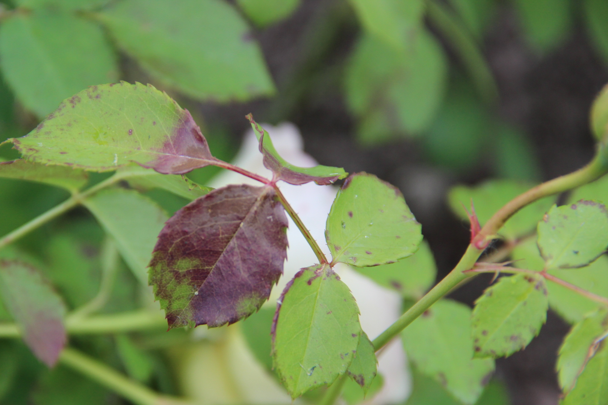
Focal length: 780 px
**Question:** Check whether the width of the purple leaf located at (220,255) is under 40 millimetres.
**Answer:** Yes.

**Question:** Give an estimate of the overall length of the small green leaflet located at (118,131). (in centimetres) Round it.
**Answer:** 4 centimetres.

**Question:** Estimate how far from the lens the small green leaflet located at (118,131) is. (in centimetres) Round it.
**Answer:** 18 centimetres.

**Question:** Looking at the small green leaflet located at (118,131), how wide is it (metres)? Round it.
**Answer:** 0.02 metres.

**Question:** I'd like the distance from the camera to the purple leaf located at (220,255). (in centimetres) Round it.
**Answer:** 18 centimetres.

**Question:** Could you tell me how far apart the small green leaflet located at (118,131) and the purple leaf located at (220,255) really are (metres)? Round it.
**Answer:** 0.04 metres.

